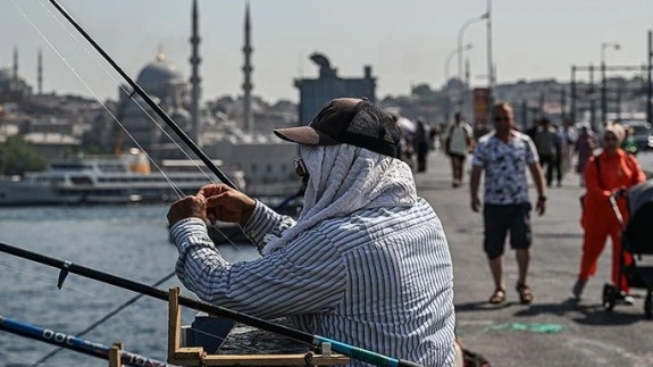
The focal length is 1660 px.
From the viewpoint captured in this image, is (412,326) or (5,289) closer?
(412,326)

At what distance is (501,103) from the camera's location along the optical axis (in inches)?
533

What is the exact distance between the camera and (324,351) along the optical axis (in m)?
4.11

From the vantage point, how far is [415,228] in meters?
4.32

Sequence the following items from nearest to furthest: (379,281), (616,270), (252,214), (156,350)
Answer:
(379,281)
(252,214)
(616,270)
(156,350)

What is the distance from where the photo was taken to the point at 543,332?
38.4 feet

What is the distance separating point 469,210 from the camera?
26.1 metres

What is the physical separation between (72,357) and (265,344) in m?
23.2

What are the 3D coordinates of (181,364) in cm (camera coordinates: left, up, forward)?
(35, -44, 404)

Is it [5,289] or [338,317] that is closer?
[338,317]

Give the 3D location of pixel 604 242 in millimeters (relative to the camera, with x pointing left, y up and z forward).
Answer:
(-2304, -489, 13771)

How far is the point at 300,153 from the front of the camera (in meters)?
4.36

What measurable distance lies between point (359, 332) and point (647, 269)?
28.5 ft

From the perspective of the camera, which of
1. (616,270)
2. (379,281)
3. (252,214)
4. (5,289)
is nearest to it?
(379,281)

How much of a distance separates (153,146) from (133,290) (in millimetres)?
13358

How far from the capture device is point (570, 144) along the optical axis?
1762 inches

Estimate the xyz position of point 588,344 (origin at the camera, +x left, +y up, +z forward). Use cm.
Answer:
(-175, -107, 1107)

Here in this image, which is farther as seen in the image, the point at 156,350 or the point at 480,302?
the point at 156,350

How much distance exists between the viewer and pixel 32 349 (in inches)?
1135

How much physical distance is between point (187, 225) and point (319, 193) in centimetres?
43

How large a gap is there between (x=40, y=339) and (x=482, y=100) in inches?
2397

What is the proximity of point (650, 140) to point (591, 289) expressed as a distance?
59062 mm

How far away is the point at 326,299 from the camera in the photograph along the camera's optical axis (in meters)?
4.21
